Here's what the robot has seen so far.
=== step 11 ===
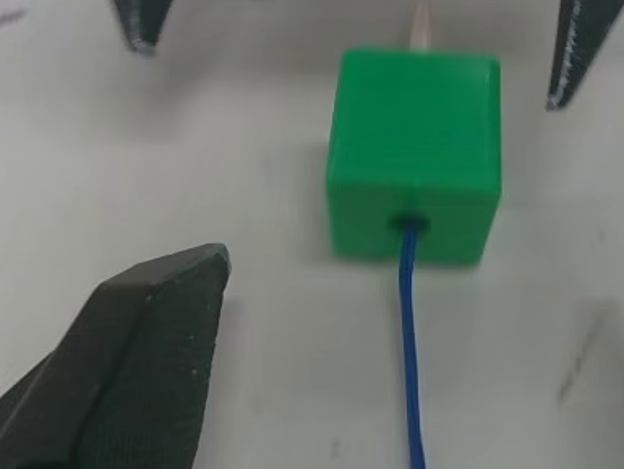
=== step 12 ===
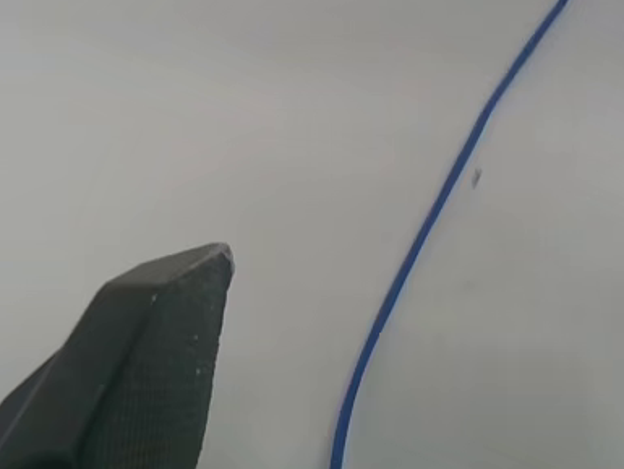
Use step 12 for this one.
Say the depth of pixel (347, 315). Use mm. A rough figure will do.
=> 142
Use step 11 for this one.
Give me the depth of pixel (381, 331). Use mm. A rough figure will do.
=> 116
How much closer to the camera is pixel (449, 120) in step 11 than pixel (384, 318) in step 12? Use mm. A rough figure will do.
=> 35
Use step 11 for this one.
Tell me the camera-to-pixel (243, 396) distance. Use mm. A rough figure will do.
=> 113
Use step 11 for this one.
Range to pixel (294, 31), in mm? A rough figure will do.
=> 154
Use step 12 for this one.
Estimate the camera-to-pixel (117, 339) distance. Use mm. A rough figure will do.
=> 70
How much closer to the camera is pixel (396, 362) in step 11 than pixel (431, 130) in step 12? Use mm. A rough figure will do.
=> 48
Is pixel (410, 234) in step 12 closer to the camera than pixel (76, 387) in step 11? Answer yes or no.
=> no
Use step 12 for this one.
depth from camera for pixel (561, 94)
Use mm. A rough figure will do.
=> 163
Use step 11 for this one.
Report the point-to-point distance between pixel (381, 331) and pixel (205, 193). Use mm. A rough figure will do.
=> 47
